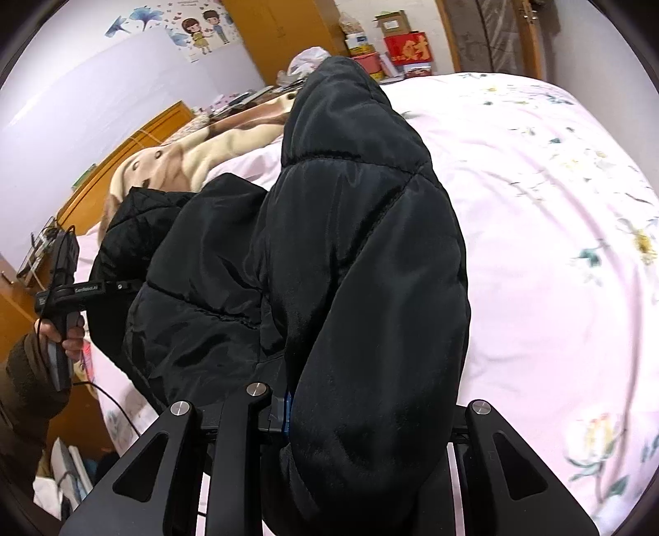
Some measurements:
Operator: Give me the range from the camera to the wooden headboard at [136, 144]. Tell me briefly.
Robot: Maybe 101.9 cm.
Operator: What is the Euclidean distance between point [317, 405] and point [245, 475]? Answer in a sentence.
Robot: I'd say 3.0 cm.
